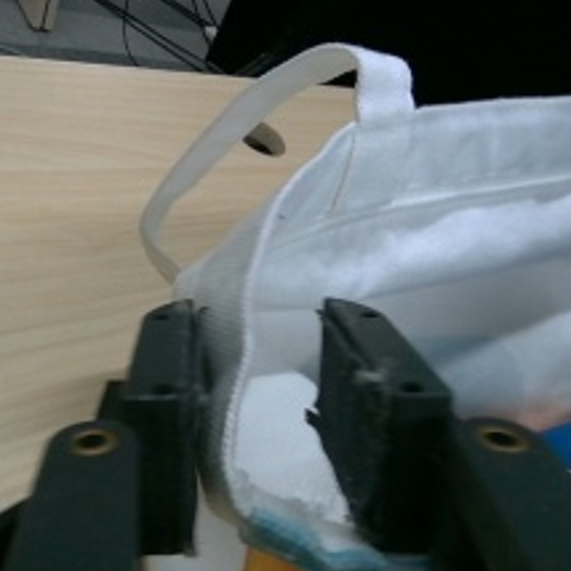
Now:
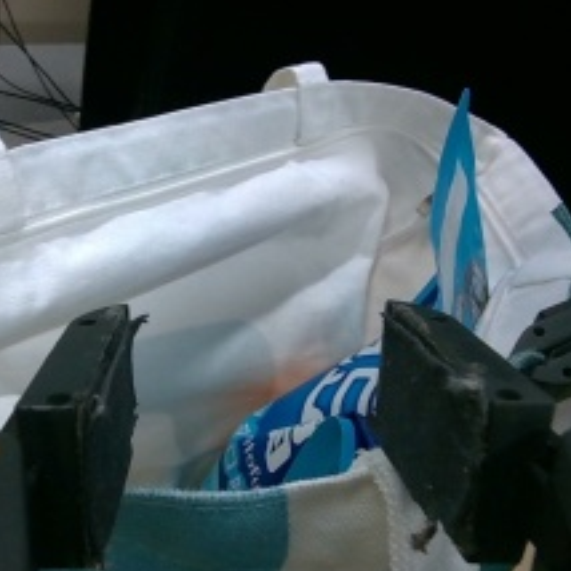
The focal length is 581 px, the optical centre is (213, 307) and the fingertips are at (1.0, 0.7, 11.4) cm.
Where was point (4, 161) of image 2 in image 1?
[407, 127]
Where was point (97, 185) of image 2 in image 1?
[458, 170]
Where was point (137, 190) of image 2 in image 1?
[485, 183]
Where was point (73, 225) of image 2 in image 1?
[416, 211]
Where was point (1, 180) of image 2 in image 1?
[395, 150]
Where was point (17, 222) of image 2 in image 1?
[382, 201]
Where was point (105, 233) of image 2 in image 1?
[441, 228]
